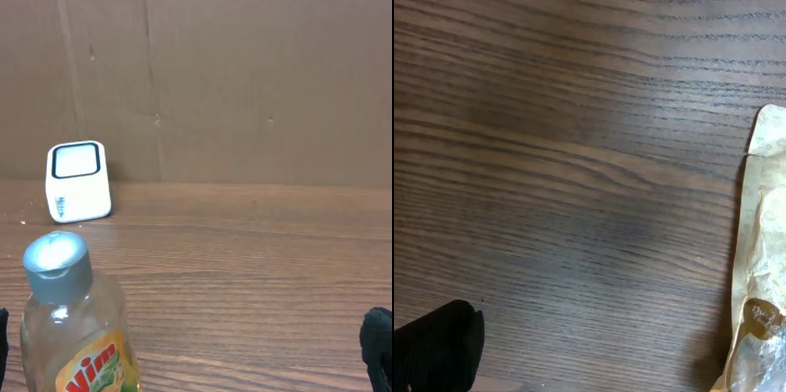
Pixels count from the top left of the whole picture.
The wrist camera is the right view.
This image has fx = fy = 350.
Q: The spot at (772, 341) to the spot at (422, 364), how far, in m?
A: about 0.170 metres
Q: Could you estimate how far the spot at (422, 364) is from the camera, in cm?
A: about 8.1 centimetres
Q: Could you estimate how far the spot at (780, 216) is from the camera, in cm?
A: about 17.5 centimetres
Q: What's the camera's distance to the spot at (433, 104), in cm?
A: about 19.2 centimetres
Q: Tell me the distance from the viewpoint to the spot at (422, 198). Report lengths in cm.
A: about 20.8 centimetres
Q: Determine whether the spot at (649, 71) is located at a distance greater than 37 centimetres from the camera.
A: no
